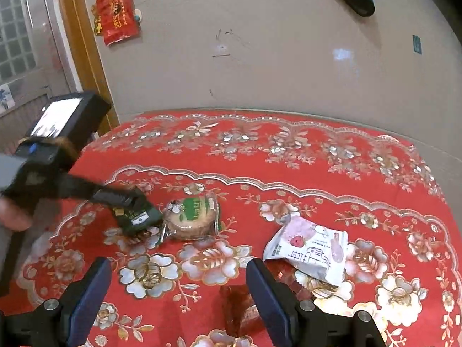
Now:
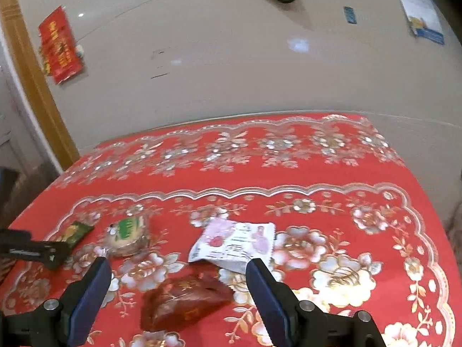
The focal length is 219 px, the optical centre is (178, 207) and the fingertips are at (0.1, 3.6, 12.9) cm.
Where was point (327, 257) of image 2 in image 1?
[387, 275]
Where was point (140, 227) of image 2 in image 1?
[210, 210]
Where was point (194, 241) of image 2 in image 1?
[269, 236]
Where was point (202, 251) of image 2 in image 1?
[284, 249]
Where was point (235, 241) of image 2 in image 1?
[316, 244]
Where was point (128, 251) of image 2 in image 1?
[193, 235]
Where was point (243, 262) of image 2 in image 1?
[323, 268]
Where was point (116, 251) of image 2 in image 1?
[178, 233]
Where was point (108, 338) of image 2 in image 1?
[162, 336]
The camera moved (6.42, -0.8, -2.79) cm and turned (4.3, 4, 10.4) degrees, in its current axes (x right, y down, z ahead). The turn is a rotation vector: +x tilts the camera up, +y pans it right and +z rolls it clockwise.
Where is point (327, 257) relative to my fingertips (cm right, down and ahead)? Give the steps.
Same point in image 1: (387, 275)
Lens distortion: too large to triangulate
Depth by eye ~ 17.0 cm
Right of the camera ~ 14.2 cm
Down from the camera ~ 4.8 cm
Offset = (right, down, depth) - fingertips = (14.2, 4.8, 17.0) - (0.1, 3.6, 12.9) = (14.1, 1.2, 4.1) cm
Between the fingers? no
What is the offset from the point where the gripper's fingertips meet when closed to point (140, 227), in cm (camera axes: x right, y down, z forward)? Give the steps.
Same point in image 1: (210, 210)
Lens distortion: small
With the camera's turn undone = (210, 210) rotated by (-4.3, -4, -10.4) degrees = (196, 222)
Shift in x = 196 - 140 = 56 px
Pixels from centre = 196 - 178 = 18 px
Depth = (focal length * move right - pixels from centre * move ahead) / shift = (219 * 6.42 - 18 * (-2.79)) / 56 = (1405.98 - (-50.22)) / 56 = 1456.2 / 56 = 26.0 cm
Right of the camera = (x - centre x) * depth / focal length = (140 - 178) * 26.0 / 219 = -4.5 cm
Down from the camera = (y - centre y) * depth / focal length = (227 - 207) * 26.0 / 219 = 2.4 cm
Offset = (right, down, depth) - fingertips = (-4.5, 2.4, 26.0) - (0.1, 3.6, 12.9) = (-4.6, -1.2, 13.1) cm
Between the fingers? no
